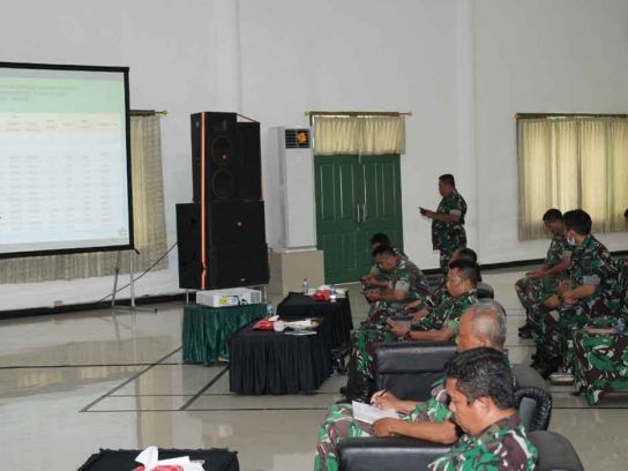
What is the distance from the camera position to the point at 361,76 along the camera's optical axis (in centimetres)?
1419

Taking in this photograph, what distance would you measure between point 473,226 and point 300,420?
31.8 feet

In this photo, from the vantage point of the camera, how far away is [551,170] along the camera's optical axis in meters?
16.2

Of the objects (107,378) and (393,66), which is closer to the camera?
(107,378)

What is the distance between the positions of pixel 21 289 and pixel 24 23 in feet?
10.8

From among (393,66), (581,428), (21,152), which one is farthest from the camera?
(393,66)

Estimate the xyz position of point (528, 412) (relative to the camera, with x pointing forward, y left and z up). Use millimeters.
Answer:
(3703, -843, -698)

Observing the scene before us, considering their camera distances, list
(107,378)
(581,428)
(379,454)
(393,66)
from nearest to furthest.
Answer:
(379,454) → (581,428) → (107,378) → (393,66)

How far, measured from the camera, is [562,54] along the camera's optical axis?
16.4 metres

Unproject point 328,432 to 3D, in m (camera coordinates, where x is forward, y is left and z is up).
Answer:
(4.07, -0.06, -0.86)

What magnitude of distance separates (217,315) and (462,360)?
16.7 feet

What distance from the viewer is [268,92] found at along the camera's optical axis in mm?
13330

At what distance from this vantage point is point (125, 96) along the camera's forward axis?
1088cm

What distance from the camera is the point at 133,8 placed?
40.0 feet

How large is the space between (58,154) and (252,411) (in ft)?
18.0

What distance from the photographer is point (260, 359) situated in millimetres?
6749

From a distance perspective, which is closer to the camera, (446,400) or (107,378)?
(446,400)

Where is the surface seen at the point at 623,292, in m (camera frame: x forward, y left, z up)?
(6.92, -2.27, -0.42)

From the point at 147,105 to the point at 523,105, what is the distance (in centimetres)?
678

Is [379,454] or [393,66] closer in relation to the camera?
[379,454]

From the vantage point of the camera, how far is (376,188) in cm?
1439

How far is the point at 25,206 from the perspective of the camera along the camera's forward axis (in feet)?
34.4

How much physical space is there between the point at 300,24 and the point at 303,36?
169mm
